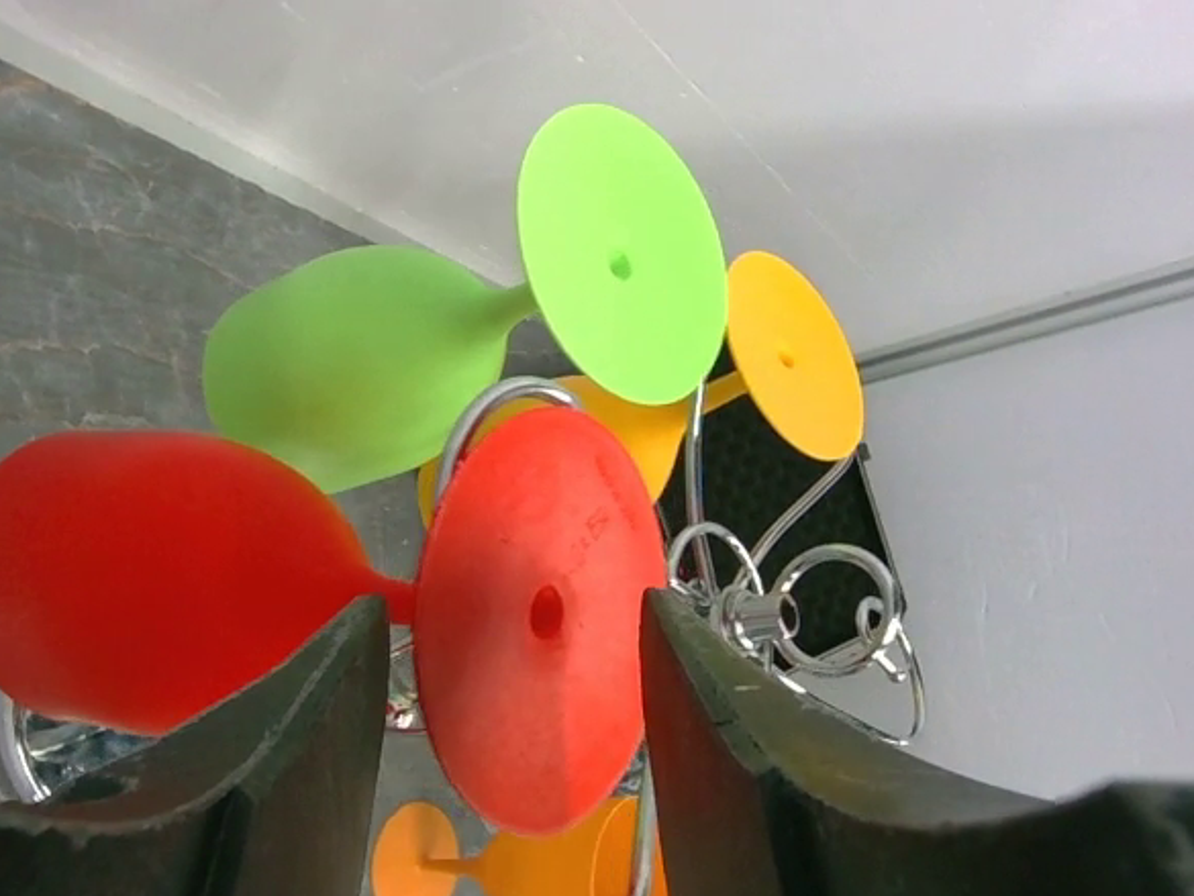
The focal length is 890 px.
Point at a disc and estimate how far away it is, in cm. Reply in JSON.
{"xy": [543, 562], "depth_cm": 15.6}
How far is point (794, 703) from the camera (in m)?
0.094
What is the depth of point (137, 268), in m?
0.483
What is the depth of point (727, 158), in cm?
62.2
